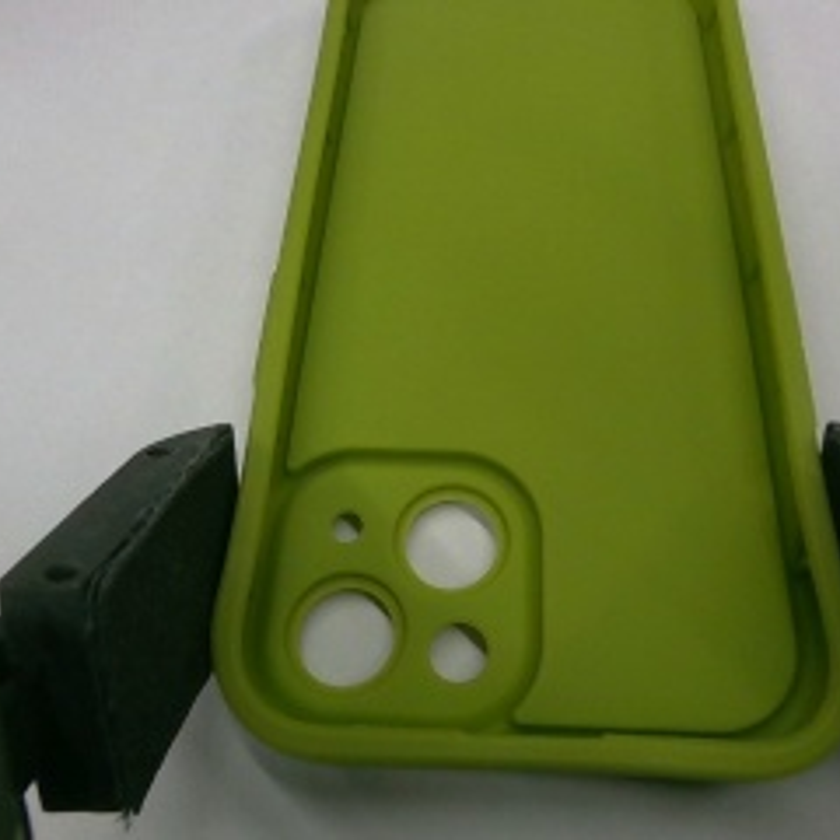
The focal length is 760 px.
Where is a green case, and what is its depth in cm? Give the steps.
Location: (530, 372)
Opposite edges: (257, 388), (806, 388)
Span in pixels = 806 - 257 = 549 px
Actual span ≈ 6.9 cm
Depth = focal length * actual span / span in pixels = 760 * 6.9 / 549 = 9.6 cm
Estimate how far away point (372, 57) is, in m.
0.145
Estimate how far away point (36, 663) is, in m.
0.062
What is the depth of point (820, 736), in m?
0.080
